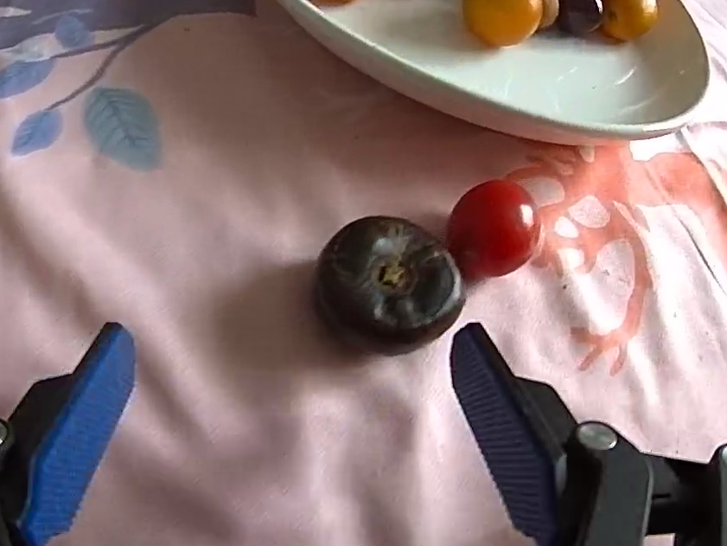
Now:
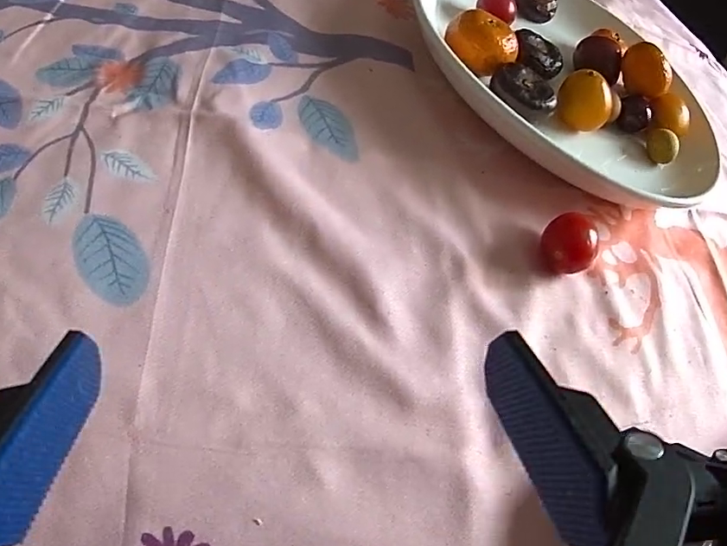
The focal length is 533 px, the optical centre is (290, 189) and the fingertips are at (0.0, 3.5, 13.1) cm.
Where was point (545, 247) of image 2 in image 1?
[454, 243]
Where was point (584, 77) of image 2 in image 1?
out of view
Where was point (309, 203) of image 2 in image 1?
[77, 251]
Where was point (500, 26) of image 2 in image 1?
out of view
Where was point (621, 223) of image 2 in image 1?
[580, 170]
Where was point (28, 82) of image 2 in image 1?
out of view
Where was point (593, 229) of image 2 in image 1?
[527, 200]
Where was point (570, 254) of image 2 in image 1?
[491, 249]
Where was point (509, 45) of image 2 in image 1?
out of view
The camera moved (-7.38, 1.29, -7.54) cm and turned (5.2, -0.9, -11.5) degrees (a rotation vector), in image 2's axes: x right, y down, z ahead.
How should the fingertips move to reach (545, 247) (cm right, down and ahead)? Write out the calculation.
In image 1: (454, 243)
Lens distortion: too large to triangulate
Depth by eye ≈ 22.8 cm
Right of the camera ≈ 12.0 cm
Down from the camera ≈ 2.7 cm
From the fingertips = (right, down, depth) - fingertips = (12.0, 2.7, 22.8) - (0.0, 3.5, 13.1) = (12.0, -0.8, 9.7) cm
Is that point where the fingertips would close? no
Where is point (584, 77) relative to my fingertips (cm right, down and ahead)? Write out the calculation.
In image 1: out of view, so can't triangulate
Depth by eye ≈ 28.1 cm
Right of the camera ≈ 17.8 cm
Down from the camera ≈ -6.7 cm
From the fingertips = (right, down, depth) - fingertips = (17.8, -6.7, 28.1) - (0.0, 3.5, 13.1) = (17.8, -10.2, 15.0) cm
Is that point where the fingertips would close? no
